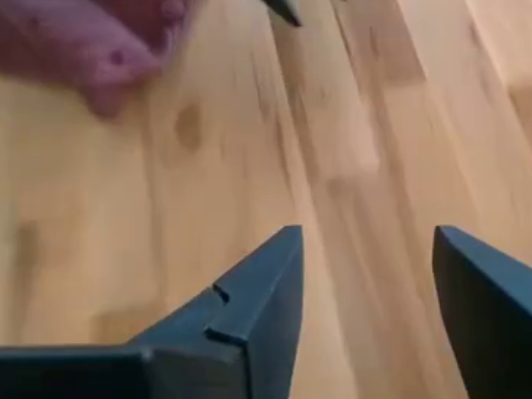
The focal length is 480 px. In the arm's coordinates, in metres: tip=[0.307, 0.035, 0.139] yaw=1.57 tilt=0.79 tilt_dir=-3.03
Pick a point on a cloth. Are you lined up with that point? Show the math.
Cloth: pixel (40, 28)
Spot straight below the gripper: (386, 319)
Offset right in the image ≈ -0.194 m
Offset up in the image ≈ 0.158 m
Image right, in the arm's axes = (cos(yaw), sin(yaw)) = (cos(1.57), sin(1.57)) = (0.001, 1.000)
Image up, in the arm's axes = (-sin(yaw), cos(yaw)) = (-1.000, 0.001)
Move = offset right × image right + offset up × image up = -0.194 × (0.001, 1.000) + 0.158 × (-1.000, 0.001) = (-0.158, -0.194) m
Target = tip + move = (0.307, 0.035) + (-0.158, -0.194) = (0.149, -0.159) m
Length of the move = √((-0.158)² + (-0.194)²) = 0.250 m
Lined up (within 0.02 m)? 0.250 ≥ 0.02, so no
